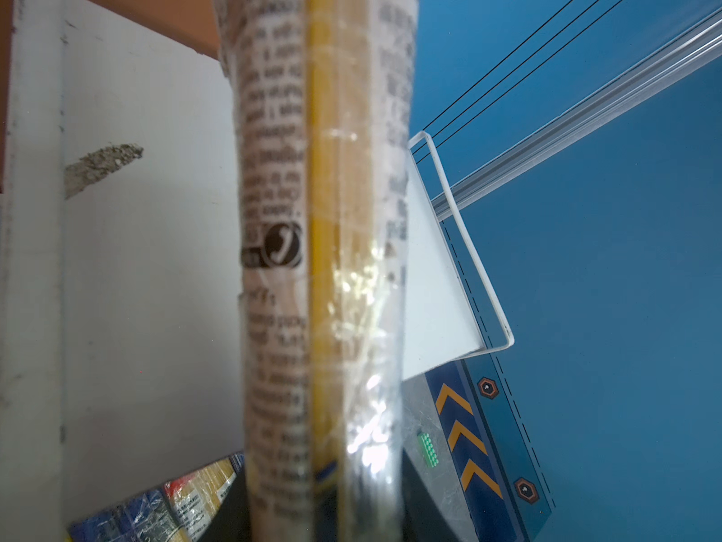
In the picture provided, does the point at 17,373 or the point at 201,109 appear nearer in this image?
the point at 17,373

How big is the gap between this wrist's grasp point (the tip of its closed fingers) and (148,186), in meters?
0.118

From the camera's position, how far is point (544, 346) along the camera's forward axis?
26.35 inches

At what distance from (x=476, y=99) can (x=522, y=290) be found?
1.267ft

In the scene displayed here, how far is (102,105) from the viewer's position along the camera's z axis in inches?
4.63

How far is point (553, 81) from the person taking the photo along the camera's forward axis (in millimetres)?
519

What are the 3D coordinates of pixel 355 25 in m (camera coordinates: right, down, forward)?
(-0.001, -0.039, 0.051)

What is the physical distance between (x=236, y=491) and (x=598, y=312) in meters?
0.717

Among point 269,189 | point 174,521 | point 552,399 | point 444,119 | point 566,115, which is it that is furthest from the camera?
point 552,399

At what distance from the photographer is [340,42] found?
5.1cm

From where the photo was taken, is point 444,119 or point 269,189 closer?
point 269,189

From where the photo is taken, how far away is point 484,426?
29.52 inches

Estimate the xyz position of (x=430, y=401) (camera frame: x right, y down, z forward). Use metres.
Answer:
(0.157, 0.286, 0.744)

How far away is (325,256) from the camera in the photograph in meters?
0.052

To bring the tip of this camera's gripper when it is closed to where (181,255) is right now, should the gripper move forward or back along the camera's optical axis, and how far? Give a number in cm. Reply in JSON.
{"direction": "forward", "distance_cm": 2.6}

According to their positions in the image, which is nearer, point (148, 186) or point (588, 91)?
point (148, 186)

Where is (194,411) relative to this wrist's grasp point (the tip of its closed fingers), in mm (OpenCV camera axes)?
(-49, -2, 10)

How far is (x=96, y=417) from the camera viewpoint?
8.5 centimetres

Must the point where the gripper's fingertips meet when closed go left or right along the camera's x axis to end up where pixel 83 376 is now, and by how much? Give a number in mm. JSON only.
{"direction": "left", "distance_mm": 75}

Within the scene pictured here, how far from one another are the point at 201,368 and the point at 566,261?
2.305ft

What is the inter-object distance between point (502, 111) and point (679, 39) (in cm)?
25.8

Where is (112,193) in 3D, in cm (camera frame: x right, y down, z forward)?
(-9.9, -2.9, 10.9)

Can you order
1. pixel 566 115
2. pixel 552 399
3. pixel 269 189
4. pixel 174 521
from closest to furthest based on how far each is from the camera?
pixel 269 189 < pixel 174 521 < pixel 566 115 < pixel 552 399

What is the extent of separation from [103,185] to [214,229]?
0.145 ft

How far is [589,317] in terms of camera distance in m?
0.621

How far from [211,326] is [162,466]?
0.152ft

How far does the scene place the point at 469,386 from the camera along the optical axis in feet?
2.527
